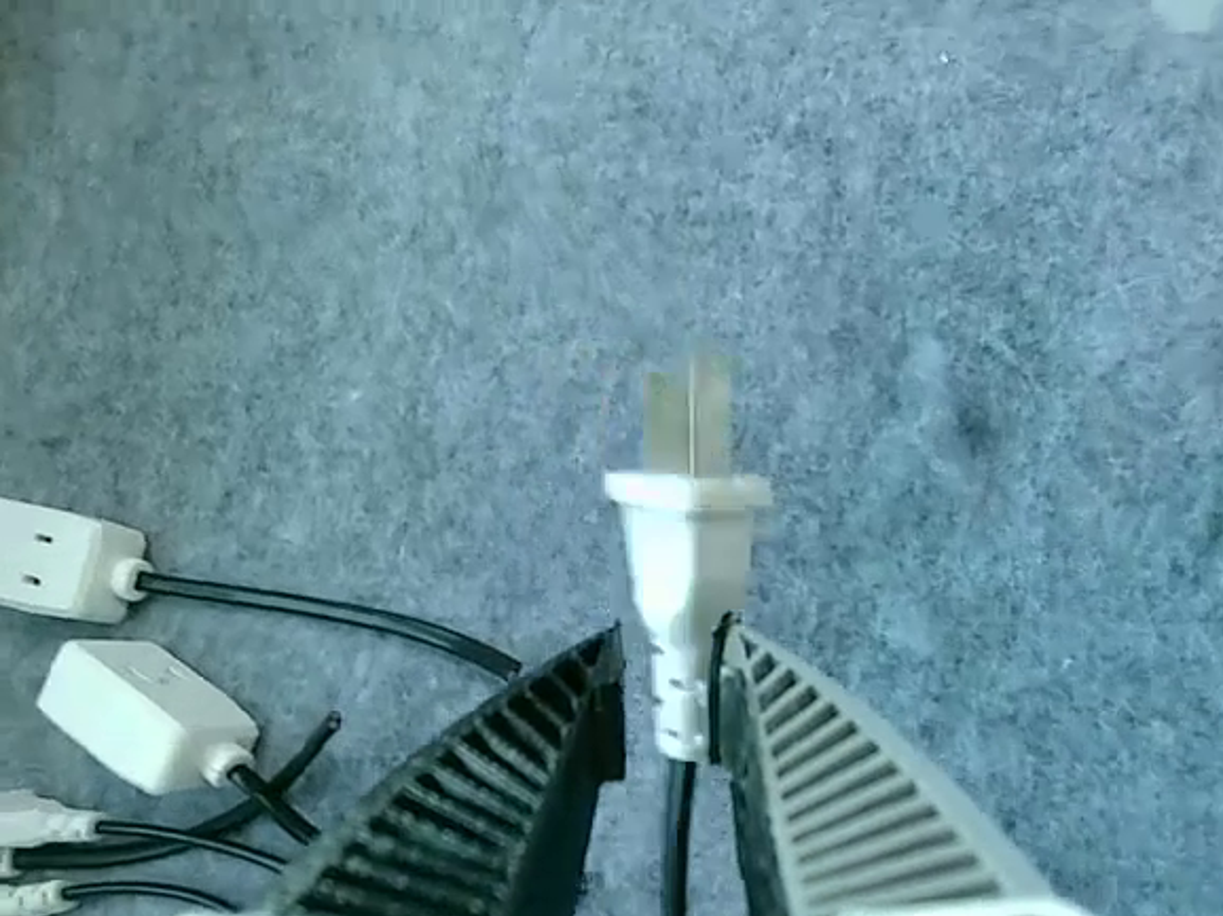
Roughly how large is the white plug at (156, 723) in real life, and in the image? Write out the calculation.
Actual size ≈ 5.7 cm
Edge pixels: (60, 653), (226, 774)
Apparent size = √((226 − 60)² + (774 − 653)²) = 205 px
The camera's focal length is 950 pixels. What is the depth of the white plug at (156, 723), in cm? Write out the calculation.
Depth = focal length × actual size ÷ apparent size = 950 × 5.7 ÷ 205 = 26.4 cm
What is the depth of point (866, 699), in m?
0.21
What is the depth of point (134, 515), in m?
0.29
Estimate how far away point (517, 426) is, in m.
0.25
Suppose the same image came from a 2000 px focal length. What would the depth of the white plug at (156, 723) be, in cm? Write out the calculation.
Depth = focal length × actual size ÷ apparent size = 2000 × 5.7 ÷ 205 = 55.6 cm
